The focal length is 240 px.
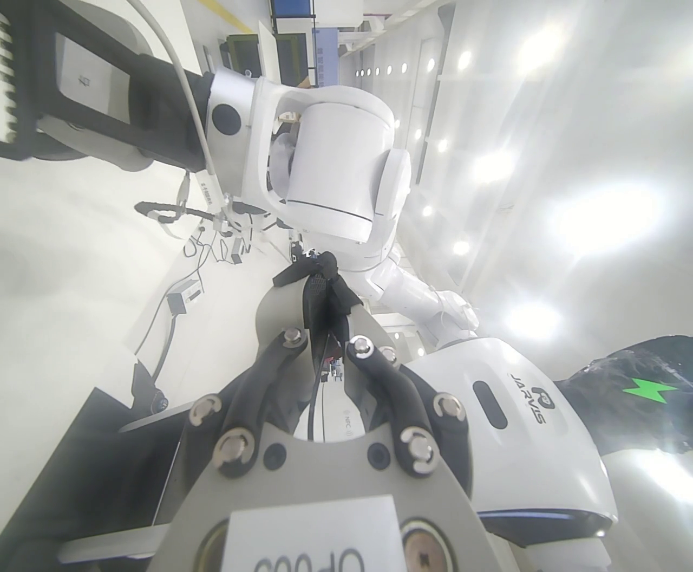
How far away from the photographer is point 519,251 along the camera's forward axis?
3.57m

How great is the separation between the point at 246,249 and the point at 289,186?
108.69 inches

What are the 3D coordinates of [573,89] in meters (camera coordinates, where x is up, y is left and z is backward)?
(2.295, -2.820, -2.842)

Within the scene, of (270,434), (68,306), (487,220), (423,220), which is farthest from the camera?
(423,220)

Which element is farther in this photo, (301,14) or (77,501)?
(301,14)

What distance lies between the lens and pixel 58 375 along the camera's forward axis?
0.21 metres

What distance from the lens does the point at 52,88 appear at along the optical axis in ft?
0.26

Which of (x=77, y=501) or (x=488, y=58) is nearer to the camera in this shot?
(x=77, y=501)

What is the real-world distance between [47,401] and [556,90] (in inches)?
189.46

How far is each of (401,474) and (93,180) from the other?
371mm

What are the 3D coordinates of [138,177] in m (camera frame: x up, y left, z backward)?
(0.142, 0.259, -0.322)

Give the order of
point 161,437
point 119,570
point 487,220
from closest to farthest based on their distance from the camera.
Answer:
1. point 119,570
2. point 161,437
3. point 487,220

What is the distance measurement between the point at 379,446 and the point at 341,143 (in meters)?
0.17

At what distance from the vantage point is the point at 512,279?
3676 mm

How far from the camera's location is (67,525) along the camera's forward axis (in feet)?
1.46

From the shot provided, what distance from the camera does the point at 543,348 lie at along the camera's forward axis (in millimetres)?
3254

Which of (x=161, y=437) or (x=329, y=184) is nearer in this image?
(x=329, y=184)

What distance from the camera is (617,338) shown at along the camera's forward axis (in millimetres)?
2530

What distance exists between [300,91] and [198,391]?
1.83 metres

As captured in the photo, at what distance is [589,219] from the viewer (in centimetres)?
275.2

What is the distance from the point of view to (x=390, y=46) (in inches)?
218.36

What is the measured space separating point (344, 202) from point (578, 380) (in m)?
0.60

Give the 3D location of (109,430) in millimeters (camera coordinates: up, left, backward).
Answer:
(-338, 518, -558)
